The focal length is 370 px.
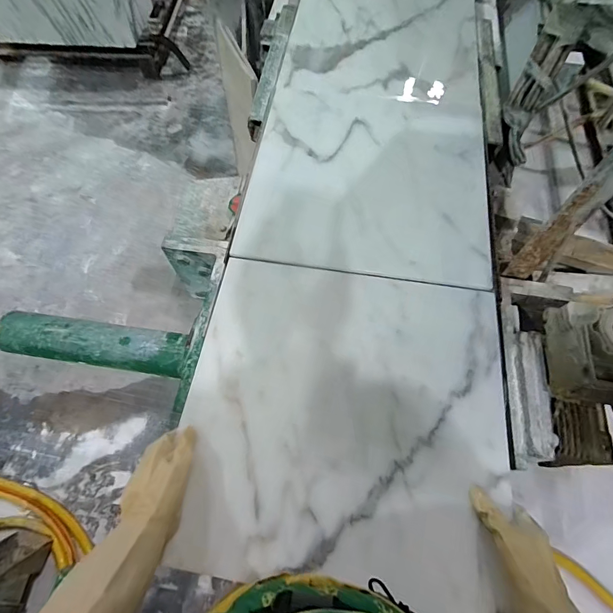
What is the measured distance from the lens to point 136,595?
35.4 centimetres

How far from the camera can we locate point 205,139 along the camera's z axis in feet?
5.892

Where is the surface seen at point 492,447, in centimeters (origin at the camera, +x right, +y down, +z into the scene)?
(25.5, 19.4, 51.2)

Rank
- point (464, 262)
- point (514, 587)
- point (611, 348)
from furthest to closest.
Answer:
point (464, 262)
point (611, 348)
point (514, 587)

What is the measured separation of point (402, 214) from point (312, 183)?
0.183 meters

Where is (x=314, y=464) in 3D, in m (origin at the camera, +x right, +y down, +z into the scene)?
(0.011, 0.214, 0.496)

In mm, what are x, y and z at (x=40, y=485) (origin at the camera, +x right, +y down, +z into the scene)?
(-852, 575, 1147)

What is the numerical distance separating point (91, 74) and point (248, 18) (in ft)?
3.442

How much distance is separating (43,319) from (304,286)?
0.521 meters

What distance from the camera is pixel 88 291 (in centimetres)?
144.5

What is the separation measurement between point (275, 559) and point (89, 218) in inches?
63.84

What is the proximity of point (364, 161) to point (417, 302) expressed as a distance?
32.6 cm

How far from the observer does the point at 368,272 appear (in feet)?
2.106

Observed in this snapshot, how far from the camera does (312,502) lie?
0.475 meters

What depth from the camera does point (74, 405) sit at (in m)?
1.243

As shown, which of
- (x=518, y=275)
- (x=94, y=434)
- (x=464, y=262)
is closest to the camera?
(x=464, y=262)

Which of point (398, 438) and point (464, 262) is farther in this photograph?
point (464, 262)

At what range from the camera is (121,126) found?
1.851 meters

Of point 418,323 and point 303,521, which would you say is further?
point 418,323

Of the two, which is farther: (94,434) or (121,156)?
(121,156)

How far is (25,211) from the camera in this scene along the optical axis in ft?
5.121

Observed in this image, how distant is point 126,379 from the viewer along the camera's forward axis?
1.273 m

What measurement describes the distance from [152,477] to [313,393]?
0.234 metres
